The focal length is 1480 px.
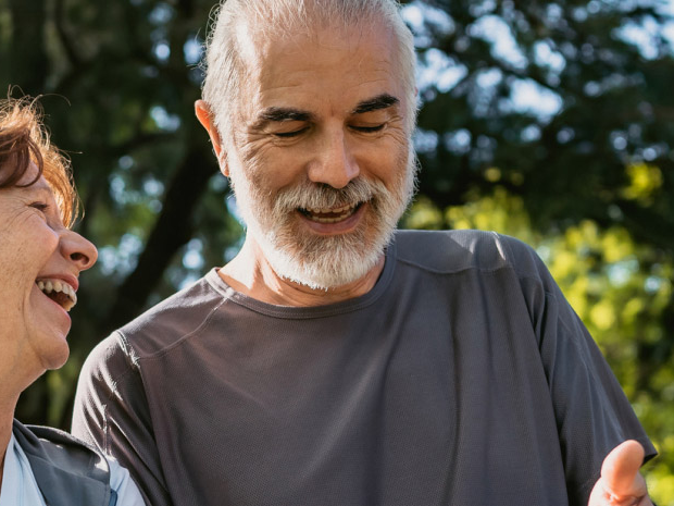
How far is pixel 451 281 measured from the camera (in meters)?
2.84

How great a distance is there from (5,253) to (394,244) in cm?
85

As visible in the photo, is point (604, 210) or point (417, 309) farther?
point (604, 210)

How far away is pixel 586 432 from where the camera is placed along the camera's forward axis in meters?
2.60

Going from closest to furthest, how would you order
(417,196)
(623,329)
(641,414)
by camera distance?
(417,196), (623,329), (641,414)

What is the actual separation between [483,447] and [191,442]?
1.72 ft

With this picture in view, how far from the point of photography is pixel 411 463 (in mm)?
2622

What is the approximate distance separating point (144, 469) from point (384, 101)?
2.60 feet

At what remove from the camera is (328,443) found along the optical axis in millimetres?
2631

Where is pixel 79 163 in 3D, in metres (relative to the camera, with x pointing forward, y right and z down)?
(9.22, -1.61, -0.56)

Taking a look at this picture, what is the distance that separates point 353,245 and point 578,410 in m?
0.49

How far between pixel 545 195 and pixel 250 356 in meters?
6.46

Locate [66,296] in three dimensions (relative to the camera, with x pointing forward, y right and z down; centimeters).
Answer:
(258, -48, 8)

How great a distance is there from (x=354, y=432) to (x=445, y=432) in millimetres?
160

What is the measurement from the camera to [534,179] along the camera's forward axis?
9.06 meters

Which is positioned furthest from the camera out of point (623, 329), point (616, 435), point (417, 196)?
point (623, 329)

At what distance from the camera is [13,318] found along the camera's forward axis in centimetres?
241

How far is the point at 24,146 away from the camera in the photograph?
2.53 m

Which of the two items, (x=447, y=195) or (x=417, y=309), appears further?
(x=447, y=195)

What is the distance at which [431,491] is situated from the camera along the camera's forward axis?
2.60 m

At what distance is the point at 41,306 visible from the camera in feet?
8.12

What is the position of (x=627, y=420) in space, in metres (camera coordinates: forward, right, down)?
(2.74, 0.53, 0.30)
